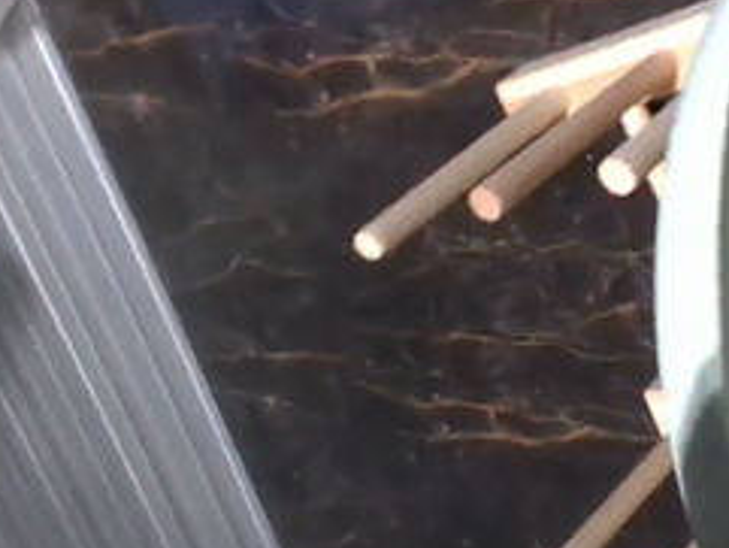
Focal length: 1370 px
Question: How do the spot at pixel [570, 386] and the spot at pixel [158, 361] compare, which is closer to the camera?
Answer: The spot at pixel [570, 386]

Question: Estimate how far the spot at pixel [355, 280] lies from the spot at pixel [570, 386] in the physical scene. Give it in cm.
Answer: 10.1 centimetres

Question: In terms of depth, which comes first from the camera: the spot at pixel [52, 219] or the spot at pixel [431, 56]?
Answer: The spot at pixel [431, 56]

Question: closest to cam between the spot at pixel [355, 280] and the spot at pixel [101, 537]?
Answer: The spot at pixel [355, 280]

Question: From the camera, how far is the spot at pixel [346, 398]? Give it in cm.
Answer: 58.9 centimetres

